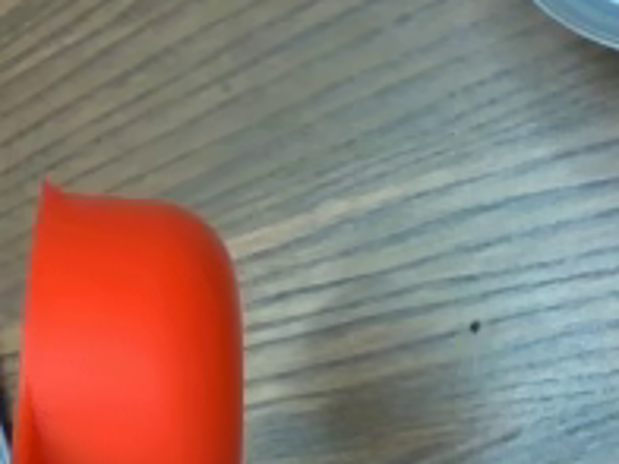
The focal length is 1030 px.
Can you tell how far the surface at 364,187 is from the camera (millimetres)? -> 304 mm
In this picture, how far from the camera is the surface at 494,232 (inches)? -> 11.5 in
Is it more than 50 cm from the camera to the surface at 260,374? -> no
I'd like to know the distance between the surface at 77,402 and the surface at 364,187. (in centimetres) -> 18.8 cm
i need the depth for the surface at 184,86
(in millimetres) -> 324 mm
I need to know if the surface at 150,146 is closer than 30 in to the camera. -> yes
